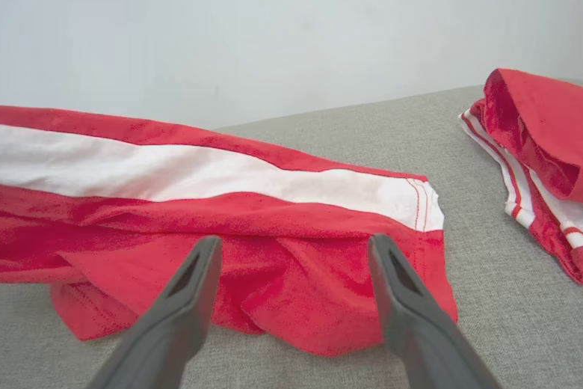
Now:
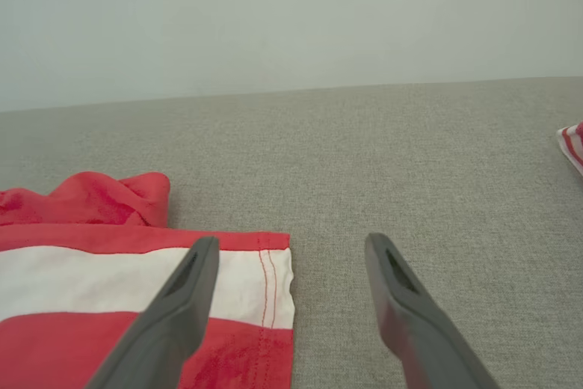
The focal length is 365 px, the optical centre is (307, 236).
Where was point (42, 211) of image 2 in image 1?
hidden
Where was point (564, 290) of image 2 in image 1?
[468, 226]
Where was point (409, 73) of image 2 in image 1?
[348, 104]
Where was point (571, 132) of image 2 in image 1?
[467, 115]
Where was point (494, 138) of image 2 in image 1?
[410, 131]
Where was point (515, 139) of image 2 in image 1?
[427, 130]
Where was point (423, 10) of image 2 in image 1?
[351, 49]
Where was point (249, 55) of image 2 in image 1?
[205, 103]
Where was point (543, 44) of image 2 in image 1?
[458, 66]
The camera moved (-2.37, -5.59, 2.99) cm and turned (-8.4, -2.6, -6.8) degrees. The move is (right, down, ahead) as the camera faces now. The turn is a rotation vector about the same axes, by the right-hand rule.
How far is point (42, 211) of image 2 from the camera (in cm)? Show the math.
Same point in image 1: hidden, so can't triangulate
Estimated depth ~ 21.2 cm
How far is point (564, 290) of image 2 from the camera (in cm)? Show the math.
Same point in image 1: (468, 226)
Lens distortion: small
Without the rotation = (468, 226) rotated by (8.4, 2.6, 6.8) degrees = (493, 192)
Disparity in y = 192 - 290 = -98 px
Pixels from centre = 192 - 236 = -44 px
Depth = (focal length * move down - pixels from centre * move ahead) / disparity = (365 * (-5.59) - (-44) * 2.99) / (-98) = (-2040.35 - (-131.56)) / (-98) = -1908.79 / (-98) = 19.5 cm
